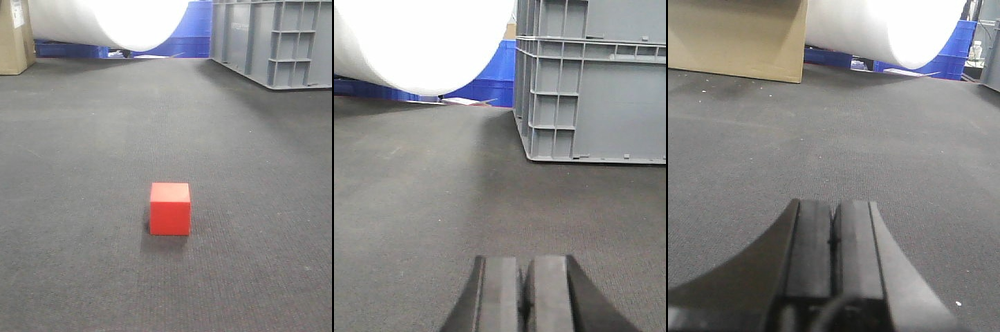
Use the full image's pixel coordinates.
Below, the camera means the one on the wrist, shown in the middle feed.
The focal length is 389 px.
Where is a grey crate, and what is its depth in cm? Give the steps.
Location: (631, 79)
Edges: (626, 163), (632, 45)
Size in the image = √((632 - 626)² + (163 - 45)²) = 118 px
Actual size ≈ 22.0 cm
Distance from the camera = focal length · actual size / size in the image = 389 · 22.0 / 118 = 72.5 cm
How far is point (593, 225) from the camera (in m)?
0.535
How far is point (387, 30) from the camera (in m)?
1.056
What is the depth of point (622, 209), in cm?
58.9
